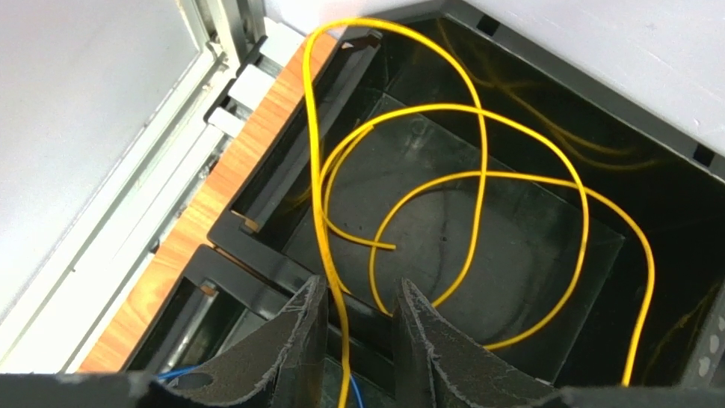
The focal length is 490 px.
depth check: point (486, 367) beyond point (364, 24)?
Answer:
nope
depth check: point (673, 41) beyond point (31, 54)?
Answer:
nope
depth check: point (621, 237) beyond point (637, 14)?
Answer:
yep
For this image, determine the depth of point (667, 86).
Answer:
0.163 m
